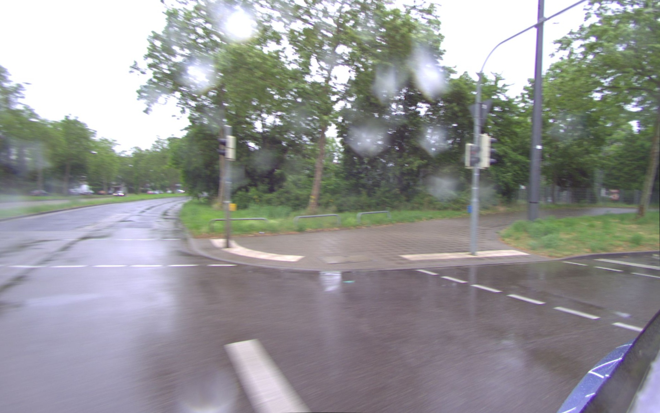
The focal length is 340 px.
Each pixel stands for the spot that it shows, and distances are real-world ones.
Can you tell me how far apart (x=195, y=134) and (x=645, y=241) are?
1126 inches

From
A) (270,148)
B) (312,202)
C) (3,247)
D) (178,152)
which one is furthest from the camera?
(178,152)

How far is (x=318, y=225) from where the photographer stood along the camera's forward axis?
13028mm

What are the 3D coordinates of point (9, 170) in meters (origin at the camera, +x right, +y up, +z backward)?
(-61.02, 5.99, -65.94)

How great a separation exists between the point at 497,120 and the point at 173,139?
98.2 feet

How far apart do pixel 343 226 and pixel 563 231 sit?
780 centimetres

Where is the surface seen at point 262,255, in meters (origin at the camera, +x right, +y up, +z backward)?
(-1.53, -1.25, -8.30)

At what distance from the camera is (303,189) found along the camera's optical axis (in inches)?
972

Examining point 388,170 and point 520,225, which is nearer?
point 520,225

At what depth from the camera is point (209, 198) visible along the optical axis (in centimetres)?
3430

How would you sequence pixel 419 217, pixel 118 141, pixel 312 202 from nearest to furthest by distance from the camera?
pixel 419 217, pixel 312 202, pixel 118 141

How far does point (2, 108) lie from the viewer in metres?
41.9

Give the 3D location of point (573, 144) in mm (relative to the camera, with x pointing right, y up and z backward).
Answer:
(16930, 3843, -23339)

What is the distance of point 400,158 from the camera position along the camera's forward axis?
20.2 metres

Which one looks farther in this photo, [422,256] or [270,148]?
[270,148]

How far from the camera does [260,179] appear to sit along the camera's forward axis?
27822 mm

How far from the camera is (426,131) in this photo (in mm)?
24628

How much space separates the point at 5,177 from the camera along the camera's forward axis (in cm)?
6526

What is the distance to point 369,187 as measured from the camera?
24670 mm

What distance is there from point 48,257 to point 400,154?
19192mm

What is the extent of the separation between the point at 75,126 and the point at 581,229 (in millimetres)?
71721

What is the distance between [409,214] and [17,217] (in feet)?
61.5

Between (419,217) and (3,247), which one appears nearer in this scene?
(3,247)
